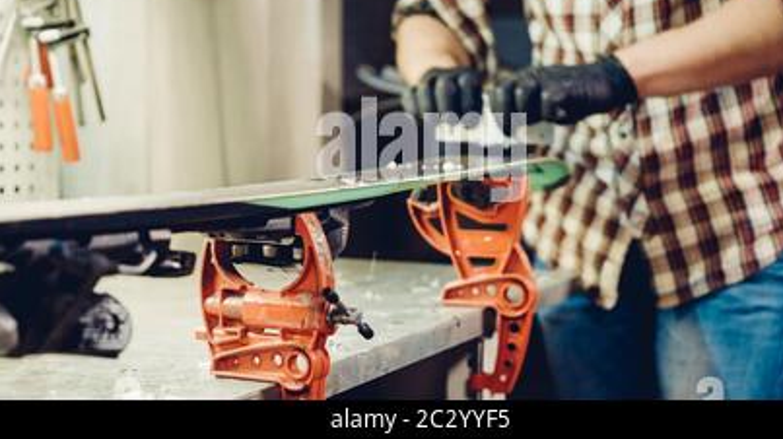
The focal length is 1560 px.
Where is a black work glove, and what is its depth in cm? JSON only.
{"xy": [564, 92], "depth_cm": 186.8}
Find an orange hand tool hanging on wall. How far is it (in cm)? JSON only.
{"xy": [39, 100], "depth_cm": 198.4}
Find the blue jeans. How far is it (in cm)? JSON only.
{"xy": [692, 335], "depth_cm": 201.1}
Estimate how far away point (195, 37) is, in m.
2.49
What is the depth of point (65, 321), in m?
1.40
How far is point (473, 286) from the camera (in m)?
1.93
